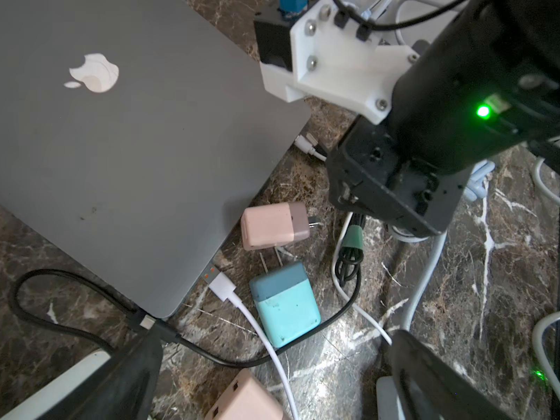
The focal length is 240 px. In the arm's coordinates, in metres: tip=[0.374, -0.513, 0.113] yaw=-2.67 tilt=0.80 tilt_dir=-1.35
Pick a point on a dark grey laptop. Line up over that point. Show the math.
Dark grey laptop: at (133, 171)
Spot straight below the gripper: (244, 317)
Offset right in the picture ≈ -0.088 m
Offset up in the picture ≈ 0.096 m
Picture right, in the arm's axes = (cos(yaw), sin(yaw)) = (cos(-2.67), sin(-2.67)) = (-0.891, -0.454)
Picture up, in the arm's axes = (-sin(yaw), cos(yaw)) = (0.454, -0.891)
Move = offset right × picture right + offset up × picture up = -0.088 × (-0.891, -0.454) + 0.096 × (0.454, -0.891) = (0.122, -0.046) m
Goal = tip + move = (0.374, -0.513) + (0.122, -0.046) = (0.496, -0.559) m
Distance to move = √(0.122² + (-0.046)²) = 0.130 m
Lined up to begin with (within 0.02 m)? 0.130 ≥ 0.02, so no
